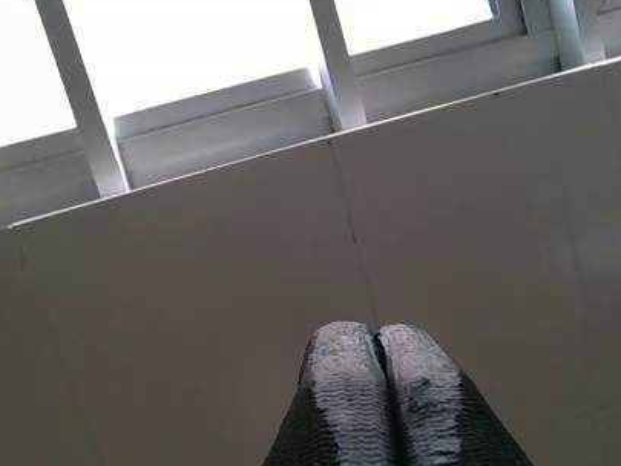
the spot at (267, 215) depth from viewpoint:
0.374 m
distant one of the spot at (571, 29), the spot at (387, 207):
the spot at (571, 29)
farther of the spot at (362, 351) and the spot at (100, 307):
the spot at (100, 307)
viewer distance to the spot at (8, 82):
0.441 m
